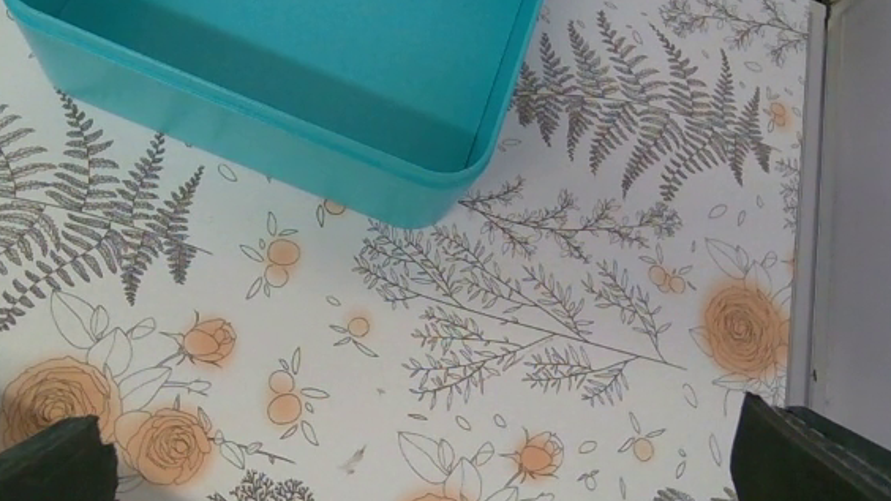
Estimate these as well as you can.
offset fingertips→the teal box at (291, 2), gripper frame, all three axes
I need it in centimetres. -> left: 7.0 / up: 2.5 / forward: 24.8
